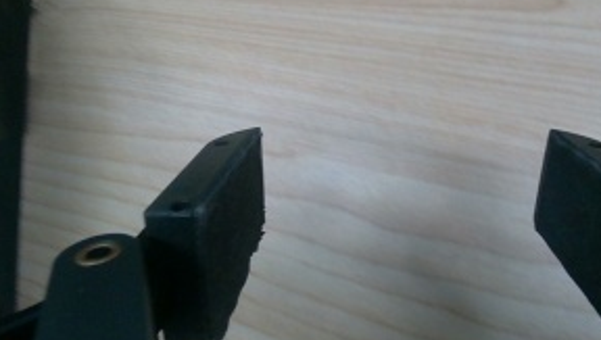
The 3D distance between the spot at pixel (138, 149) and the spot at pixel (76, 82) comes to 5.1 cm.
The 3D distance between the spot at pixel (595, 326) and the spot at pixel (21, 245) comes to 18.6 cm.
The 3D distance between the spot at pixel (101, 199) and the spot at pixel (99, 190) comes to 0.4 cm.
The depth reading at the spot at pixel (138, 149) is 17.9 cm.
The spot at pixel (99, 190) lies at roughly 17.4 cm from the camera.
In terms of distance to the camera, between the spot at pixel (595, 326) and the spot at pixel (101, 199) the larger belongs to the spot at pixel (101, 199).
